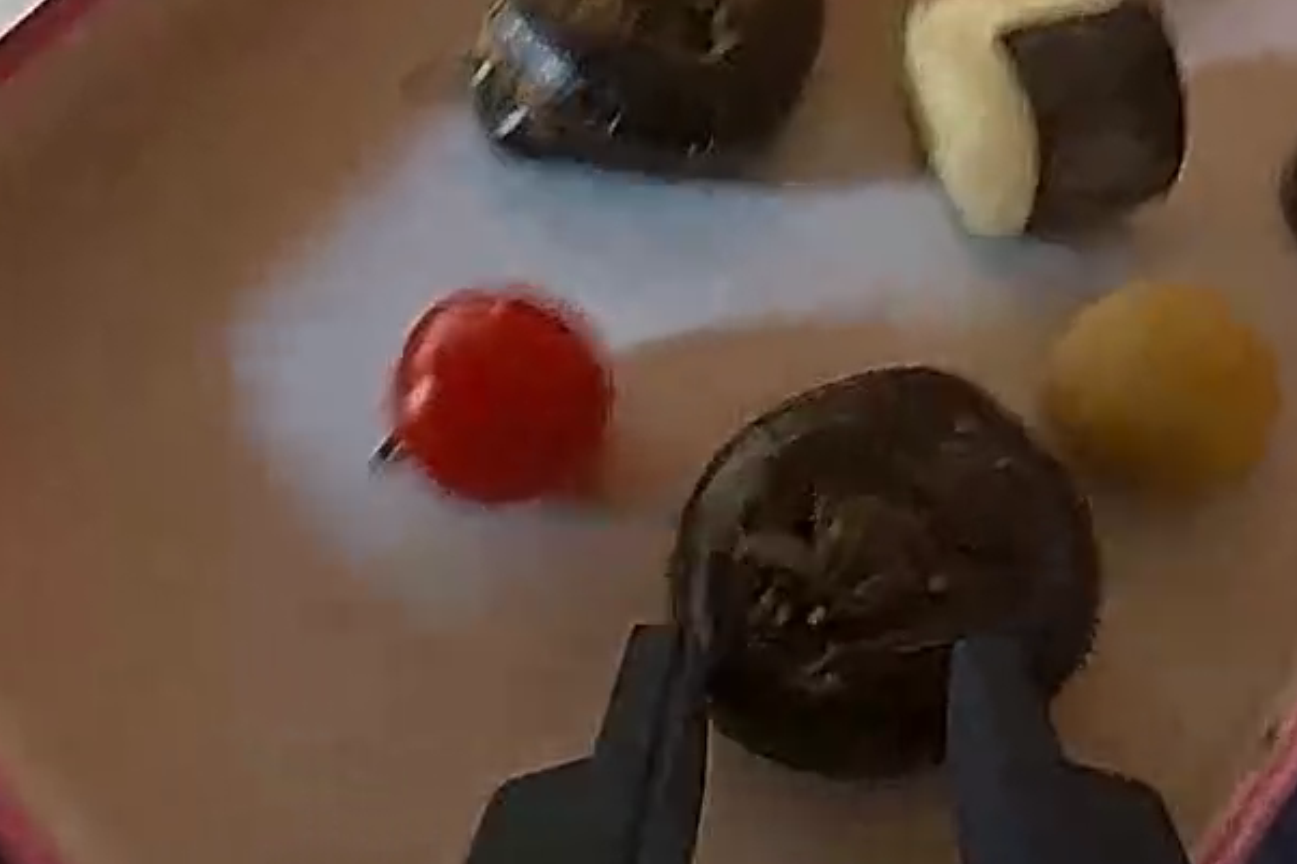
Q: After a quarter turn to the right, which edge would the small tan round fruit at (1155, 375) be closer to, the top or bottom?
A: bottom
Q: Which of the image's two halves, right or left, should you print if you want the small tan round fruit at (1155, 375) out of the print?
A: left
